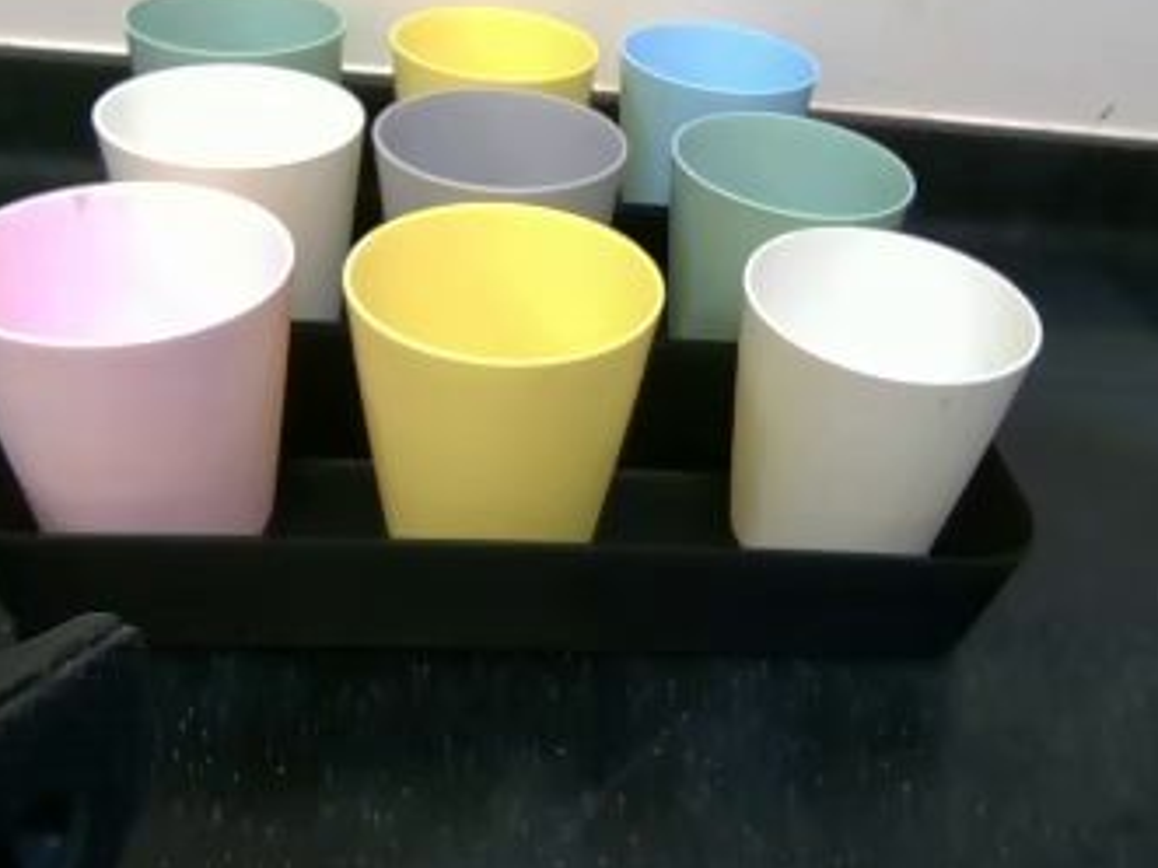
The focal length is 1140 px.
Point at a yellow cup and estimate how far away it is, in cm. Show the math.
Position in the image: (502, 292)
Endpoints: (503, 204), (503, 537)
Size in the image = 537 − 204 = 333 px
Actual size ≈ 8.9 cm
Depth = focal length × actual size ÷ size in the image = 1140 × 8.9 ÷ 333 = 30.5 cm
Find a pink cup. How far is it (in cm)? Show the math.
Position in the image: (113, 285)
Endpoints: (106, 531), (115, 185)
Size in the image = √((115 − 106)² + (531 − 185)²) = 346 px
Actual size ≈ 8.7 cm
Depth = focal length × actual size ÷ size in the image = 1140 × 8.7 ÷ 346 = 28.7 cm
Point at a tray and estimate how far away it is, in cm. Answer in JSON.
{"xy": [309, 586], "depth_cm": 27.0}
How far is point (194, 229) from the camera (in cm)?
29.3
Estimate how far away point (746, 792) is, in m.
0.27
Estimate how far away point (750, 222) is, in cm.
34.0
